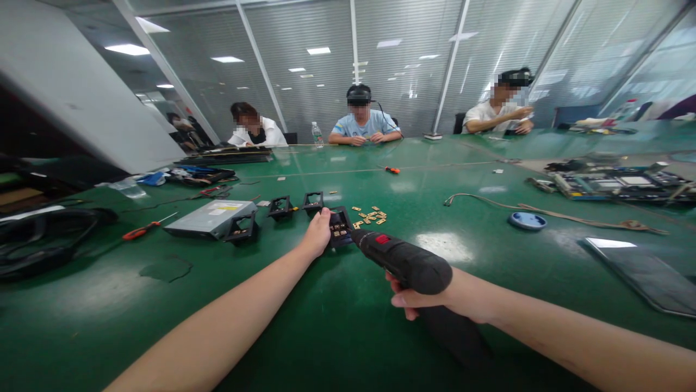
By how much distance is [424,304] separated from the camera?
0.580 feet

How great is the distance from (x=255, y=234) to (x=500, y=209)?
2.254ft

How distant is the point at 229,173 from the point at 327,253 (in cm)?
85.4

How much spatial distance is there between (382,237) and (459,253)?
0.780 feet

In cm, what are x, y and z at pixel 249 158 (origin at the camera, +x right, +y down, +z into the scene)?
(-66.2, -37.5, 110.6)

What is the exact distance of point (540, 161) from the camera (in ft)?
2.505

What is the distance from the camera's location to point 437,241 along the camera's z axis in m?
0.380

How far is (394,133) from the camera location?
1.461 meters

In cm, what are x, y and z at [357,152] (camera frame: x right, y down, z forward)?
(6.0, -54.5, 140.9)

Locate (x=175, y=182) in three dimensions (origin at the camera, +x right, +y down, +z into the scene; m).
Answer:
(-0.905, -0.133, 0.875)

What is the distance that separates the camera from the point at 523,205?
474mm

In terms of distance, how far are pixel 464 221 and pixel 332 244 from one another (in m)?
0.348

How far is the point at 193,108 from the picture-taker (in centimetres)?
242.5

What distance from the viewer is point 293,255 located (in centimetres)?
30.3

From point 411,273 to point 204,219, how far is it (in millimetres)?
569

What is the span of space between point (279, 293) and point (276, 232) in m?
0.239

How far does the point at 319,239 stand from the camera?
0.337 meters

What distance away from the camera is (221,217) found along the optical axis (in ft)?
1.586
